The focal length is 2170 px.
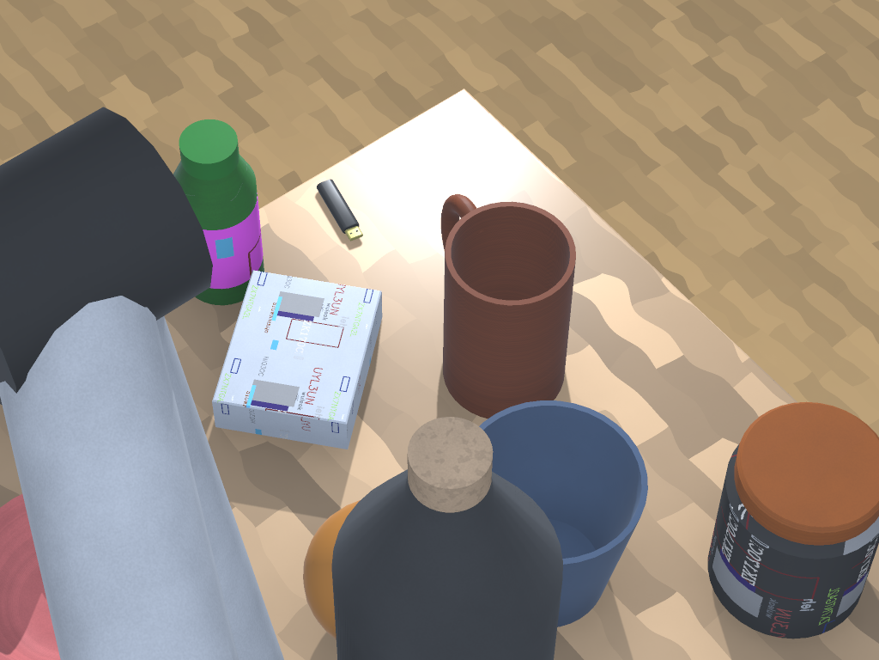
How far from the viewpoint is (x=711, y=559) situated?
3.519 feet

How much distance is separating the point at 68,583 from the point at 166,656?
3.7 centimetres

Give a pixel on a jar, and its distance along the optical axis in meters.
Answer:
(797, 521), 0.987 meters

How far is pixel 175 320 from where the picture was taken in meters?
1.178

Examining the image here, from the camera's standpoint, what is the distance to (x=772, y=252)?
2394mm

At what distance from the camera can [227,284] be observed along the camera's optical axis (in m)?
1.170

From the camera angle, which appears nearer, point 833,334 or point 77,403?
point 77,403

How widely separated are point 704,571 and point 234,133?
1.069 feet

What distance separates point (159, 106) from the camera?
98.88 inches

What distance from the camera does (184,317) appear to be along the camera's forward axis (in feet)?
3.870

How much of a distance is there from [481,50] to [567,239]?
1511 mm

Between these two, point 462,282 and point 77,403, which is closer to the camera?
point 77,403

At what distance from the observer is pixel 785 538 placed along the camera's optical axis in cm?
99.6

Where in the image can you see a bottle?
(222,206)

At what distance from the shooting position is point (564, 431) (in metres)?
1.055

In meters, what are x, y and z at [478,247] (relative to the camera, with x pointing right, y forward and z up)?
(0.020, 1.117, 0.042)

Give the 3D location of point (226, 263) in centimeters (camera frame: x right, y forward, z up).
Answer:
(-11.3, 115.5, 3.5)

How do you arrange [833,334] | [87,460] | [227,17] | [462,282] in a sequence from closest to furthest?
[87,460], [462,282], [833,334], [227,17]

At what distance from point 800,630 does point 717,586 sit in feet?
0.150
